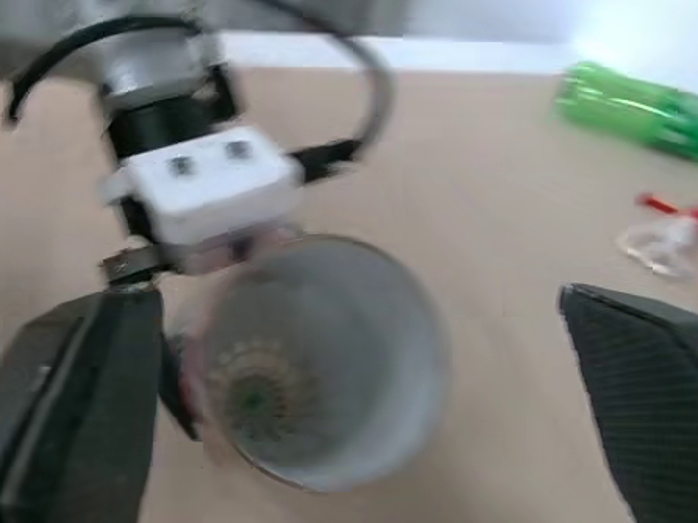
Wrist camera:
<question>Let me know the depth of pixel (185, 103). Give it in inches.</question>
<answer>9.7</answer>
<question>Let me know the depth of pixel (659, 247). Give it in inches.</question>
<answer>19.3</answer>
<question>Let me know the depth of pixel (117, 42). Give it in inches.</question>
<answer>9.2</answer>
<question>Let me know the depth of pixel (680, 441). Give it in inches.</question>
<answer>3.0</answer>
<question>Let me know the depth of pixel (200, 224). Give it in inches.</question>
<answer>7.3</answer>
<question>Let me know the depth of pixel (686, 102). Give it in inches.</question>
<answer>25.1</answer>
